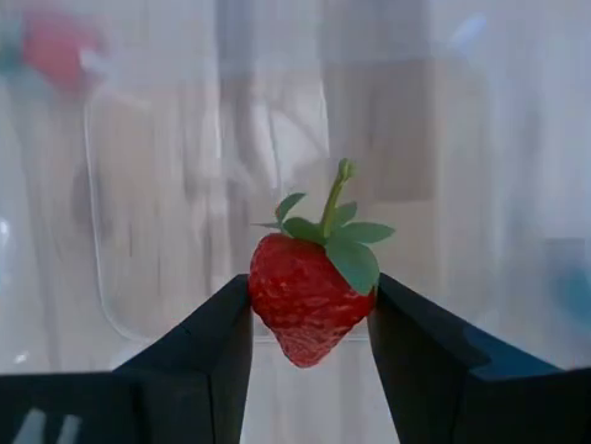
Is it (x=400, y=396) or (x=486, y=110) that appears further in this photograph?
(x=486, y=110)

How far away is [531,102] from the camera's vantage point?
0.531ft

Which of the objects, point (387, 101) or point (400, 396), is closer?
point (400, 396)

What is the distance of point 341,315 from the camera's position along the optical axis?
0.090 m

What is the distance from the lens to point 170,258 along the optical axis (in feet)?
0.572

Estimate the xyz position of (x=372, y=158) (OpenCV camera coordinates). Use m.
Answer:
(0.032, -0.026, 0.167)

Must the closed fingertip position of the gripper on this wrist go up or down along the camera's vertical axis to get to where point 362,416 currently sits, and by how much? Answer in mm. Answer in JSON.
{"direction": "down", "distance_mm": 67}

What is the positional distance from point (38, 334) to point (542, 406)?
0.666ft

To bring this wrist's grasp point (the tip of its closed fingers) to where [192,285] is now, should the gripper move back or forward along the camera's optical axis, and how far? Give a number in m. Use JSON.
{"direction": "forward", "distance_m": 0.065}

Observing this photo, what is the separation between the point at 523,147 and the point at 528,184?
1.5cm

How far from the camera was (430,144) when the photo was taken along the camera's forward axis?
0.165 metres

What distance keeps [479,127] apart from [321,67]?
0.068 metres

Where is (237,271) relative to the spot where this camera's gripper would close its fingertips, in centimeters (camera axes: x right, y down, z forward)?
(-3.1, 0.3, 6.4)

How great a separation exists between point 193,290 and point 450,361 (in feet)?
0.431

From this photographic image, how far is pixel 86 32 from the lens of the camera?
0.167 meters

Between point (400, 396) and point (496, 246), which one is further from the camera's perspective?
point (496, 246)

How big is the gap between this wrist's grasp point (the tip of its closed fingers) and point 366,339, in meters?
0.076

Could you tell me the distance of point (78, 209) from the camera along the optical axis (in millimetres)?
174

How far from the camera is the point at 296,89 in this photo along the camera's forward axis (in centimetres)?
16.6

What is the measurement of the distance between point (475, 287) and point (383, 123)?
78 millimetres

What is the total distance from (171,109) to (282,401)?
0.137m

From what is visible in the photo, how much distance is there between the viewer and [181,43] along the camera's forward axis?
0.166 m

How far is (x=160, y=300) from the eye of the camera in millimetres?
176

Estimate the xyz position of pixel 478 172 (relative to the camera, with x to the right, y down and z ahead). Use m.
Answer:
(0.074, -0.020, 0.165)

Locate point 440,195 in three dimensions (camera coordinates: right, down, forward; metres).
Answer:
(0.059, -0.011, 0.167)
